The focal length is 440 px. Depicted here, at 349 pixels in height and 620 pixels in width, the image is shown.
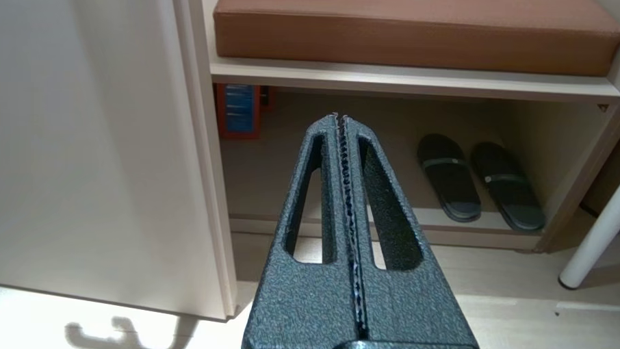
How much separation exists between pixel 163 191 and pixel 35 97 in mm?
207

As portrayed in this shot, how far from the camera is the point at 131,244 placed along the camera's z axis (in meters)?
0.74

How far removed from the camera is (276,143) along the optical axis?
116.3 cm

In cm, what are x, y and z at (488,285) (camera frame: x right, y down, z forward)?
(37.5, 23.3, 95.6)

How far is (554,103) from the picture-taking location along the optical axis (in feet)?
3.05

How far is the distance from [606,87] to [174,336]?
886 mm

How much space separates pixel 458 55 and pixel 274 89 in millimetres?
660

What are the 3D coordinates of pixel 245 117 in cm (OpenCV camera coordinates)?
(-17.6, -15.3, 115.9)

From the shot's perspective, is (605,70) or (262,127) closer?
(605,70)

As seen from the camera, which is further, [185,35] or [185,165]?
[185,165]

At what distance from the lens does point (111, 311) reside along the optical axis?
87.2 centimetres

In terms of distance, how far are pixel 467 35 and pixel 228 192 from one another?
613 millimetres

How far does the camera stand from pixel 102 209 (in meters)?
0.68

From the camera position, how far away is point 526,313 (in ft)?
3.00

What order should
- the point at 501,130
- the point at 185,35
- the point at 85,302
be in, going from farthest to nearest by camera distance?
the point at 501,130
the point at 85,302
the point at 185,35

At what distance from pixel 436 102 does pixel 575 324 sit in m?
0.66

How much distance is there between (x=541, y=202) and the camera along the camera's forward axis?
0.98 m

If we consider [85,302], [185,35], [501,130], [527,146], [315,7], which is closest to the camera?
[185,35]

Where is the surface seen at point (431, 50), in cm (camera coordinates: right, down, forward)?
(20.3, -21.1, 74.5)

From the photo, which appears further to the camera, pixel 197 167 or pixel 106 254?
pixel 106 254

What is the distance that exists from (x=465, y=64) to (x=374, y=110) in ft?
1.67

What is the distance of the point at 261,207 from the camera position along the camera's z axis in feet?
3.35

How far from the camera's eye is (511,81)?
748 mm
